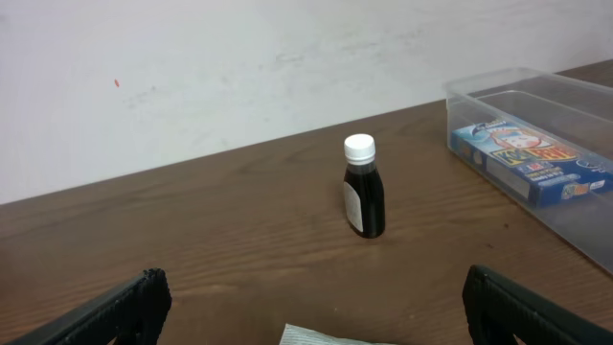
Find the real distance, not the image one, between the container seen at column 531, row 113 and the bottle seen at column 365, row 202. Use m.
roughly 0.301 meters

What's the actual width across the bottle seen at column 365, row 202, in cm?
3.9 centimeters, roughly.

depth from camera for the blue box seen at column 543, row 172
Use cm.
About 30.8 centimeters.

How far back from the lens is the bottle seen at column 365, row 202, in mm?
319 millimeters, roughly.

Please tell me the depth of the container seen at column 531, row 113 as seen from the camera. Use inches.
17.0 inches or so.

